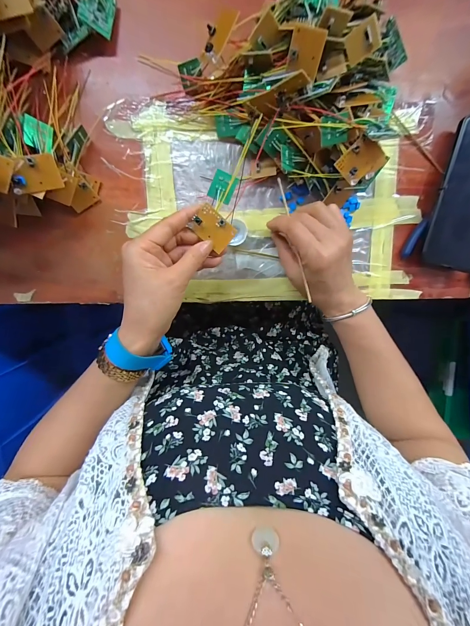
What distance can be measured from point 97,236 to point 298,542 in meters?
0.35

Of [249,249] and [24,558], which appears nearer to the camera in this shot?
[24,558]

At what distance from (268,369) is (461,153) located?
0.35 meters

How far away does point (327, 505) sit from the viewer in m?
0.18

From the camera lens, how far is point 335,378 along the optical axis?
54.0 cm

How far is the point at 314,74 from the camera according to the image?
268mm

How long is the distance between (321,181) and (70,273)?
32.1 centimetres

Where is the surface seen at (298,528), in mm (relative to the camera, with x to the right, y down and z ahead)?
(39, 132, 167)

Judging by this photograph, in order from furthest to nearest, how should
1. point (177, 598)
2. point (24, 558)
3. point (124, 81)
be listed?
point (124, 81) > point (24, 558) > point (177, 598)

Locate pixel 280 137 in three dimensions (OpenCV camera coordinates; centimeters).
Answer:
(5.0, -19.2, 29.7)

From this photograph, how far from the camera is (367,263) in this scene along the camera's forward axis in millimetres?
355

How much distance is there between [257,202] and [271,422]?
251mm

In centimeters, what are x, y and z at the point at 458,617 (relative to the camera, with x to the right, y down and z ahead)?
(11.7, 15.9, 14.2)

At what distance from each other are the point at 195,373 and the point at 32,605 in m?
0.21

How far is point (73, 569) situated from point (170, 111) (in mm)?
412

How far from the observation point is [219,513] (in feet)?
0.56

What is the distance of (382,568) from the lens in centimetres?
15.6

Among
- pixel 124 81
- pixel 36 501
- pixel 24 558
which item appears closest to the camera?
pixel 24 558

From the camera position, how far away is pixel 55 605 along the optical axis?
0.454 feet

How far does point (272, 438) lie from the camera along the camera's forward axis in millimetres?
214

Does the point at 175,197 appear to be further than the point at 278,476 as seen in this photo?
Yes

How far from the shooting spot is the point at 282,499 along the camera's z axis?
17.9cm
